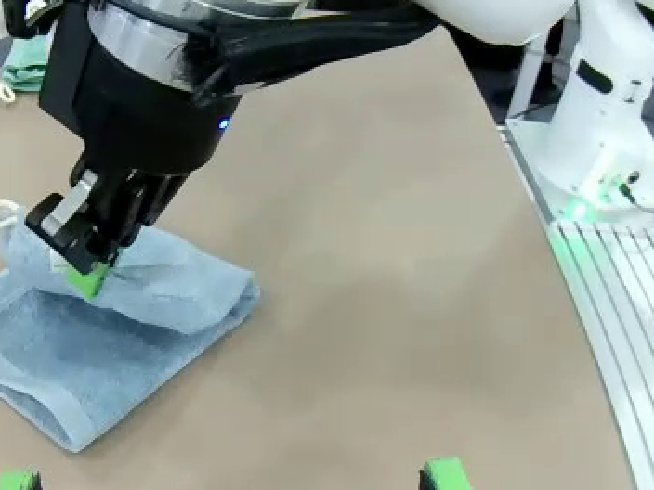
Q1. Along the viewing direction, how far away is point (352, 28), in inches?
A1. Roughly 11.1 in.

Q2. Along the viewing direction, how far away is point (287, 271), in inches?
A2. Roughly 21.6 in.

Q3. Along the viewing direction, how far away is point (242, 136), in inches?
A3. Roughly 27.0 in.

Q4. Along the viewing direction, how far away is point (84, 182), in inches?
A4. Roughly 12.6 in.

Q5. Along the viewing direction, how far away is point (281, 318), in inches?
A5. Roughly 20.0 in.

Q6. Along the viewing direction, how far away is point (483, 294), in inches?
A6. Roughly 22.0 in.

